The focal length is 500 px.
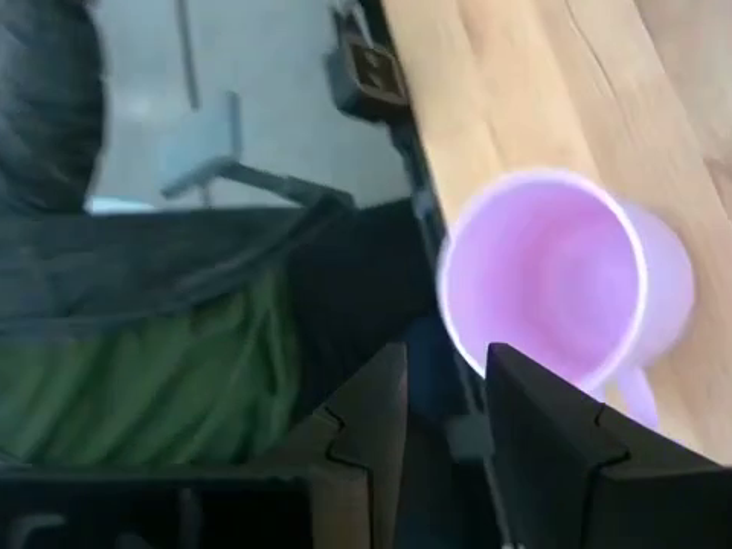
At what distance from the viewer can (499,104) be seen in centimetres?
31.2

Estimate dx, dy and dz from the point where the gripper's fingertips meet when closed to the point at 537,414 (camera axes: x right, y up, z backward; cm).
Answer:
(0.7, -0.2, 3.3)

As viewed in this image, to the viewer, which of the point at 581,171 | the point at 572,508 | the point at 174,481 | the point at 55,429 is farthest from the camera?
the point at 55,429

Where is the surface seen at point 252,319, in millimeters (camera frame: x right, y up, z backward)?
(-149, -60, -669)

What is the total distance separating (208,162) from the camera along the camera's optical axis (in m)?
0.749

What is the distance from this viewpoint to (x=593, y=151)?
0.262 meters

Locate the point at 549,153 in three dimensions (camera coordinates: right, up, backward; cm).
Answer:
(10.9, 7.1, -28.2)

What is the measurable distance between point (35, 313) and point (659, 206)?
0.635 meters

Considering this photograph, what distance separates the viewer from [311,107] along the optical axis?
1659 mm

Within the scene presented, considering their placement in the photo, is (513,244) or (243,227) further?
(243,227)

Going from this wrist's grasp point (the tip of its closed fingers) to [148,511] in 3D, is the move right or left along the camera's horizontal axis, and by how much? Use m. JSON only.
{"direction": "left", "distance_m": 0.036}

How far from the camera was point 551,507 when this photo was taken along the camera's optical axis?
2.75 inches

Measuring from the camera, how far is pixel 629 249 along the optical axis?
0.789 feet

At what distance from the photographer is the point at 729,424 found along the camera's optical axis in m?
0.208

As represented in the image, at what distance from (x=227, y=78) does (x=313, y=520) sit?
2324 mm

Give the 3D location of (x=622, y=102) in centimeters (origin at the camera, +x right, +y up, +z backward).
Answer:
(13.7, 9.1, -25.1)

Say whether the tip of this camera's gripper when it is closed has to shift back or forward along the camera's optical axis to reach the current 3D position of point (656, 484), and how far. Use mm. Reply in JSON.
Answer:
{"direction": "back", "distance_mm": 62}

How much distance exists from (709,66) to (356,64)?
21.3 centimetres

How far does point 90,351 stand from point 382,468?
61.5 cm

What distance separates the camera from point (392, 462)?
0.079 metres

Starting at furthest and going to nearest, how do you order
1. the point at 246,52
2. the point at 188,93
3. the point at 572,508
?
the point at 188,93 → the point at 246,52 → the point at 572,508

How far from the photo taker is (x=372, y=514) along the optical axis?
6.1 centimetres

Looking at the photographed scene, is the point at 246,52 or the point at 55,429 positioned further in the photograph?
the point at 246,52

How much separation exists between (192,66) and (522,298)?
2.525m

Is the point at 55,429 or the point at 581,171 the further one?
the point at 55,429

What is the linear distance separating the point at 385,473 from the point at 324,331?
24.75 inches

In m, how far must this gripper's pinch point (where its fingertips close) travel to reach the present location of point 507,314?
0.143
